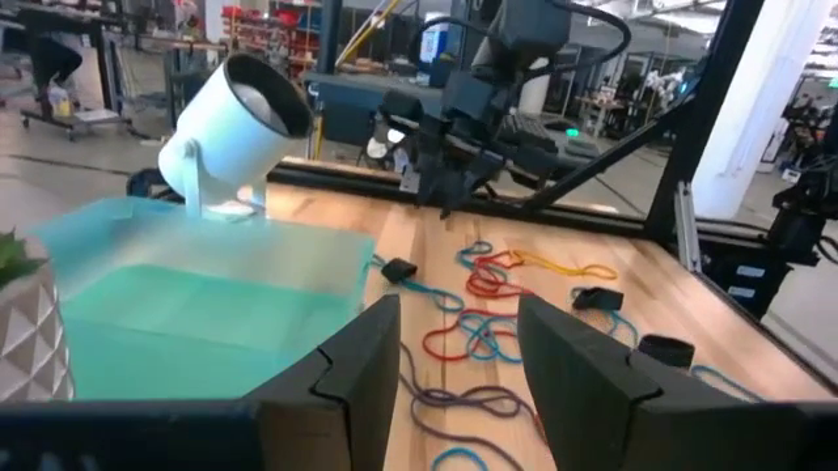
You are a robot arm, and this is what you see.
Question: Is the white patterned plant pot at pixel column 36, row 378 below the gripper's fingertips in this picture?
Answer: yes

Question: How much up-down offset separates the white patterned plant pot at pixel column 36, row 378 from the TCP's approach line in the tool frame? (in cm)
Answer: down 5.5cm

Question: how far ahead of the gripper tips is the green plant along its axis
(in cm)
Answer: approximately 6.3cm

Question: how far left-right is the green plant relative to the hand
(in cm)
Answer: left 17.8cm

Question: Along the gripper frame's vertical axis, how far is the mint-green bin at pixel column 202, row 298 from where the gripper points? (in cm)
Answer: down 12.4cm

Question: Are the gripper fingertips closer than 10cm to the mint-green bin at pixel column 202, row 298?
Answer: no

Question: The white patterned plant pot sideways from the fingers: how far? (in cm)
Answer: left 16.6cm

